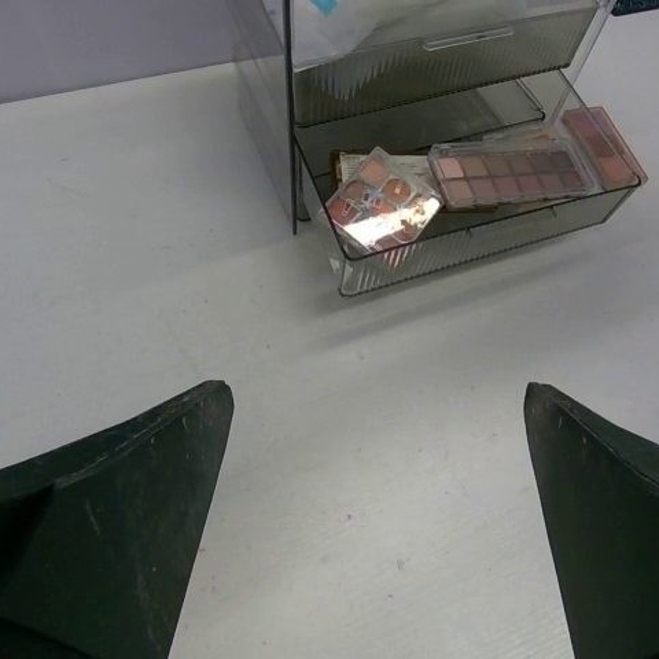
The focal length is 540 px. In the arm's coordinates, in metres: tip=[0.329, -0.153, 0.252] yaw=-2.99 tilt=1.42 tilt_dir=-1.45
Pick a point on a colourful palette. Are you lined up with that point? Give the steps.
Colourful palette: at (479, 175)
Going straight down, the gripper lands at: (334, 542)
Offset right in the picture ≈ 0.091 m
Offset up in the picture ≈ 0.251 m
Picture right, in the arm's axes = (cos(yaw), sin(yaw)) = (cos(-2.99), sin(-2.99)) = (-0.989, -0.151)
Picture up, in the arm's axes = (-sin(yaw), cos(yaw)) = (0.151, -0.989)
Move = offset right · picture right + offset up · picture up = 0.091 · (-0.989, -0.151) + 0.251 · (0.151, -0.989) = (-0.052, -0.262) m
Goal = tip + move = (0.329, -0.153) + (-0.052, -0.262) = (0.277, -0.415) m
Length of the move = √((-0.052)² + (-0.262)²) = 0.267 m
Lined up (within 0.02 m)? 0.267 ≥ 0.02, so no
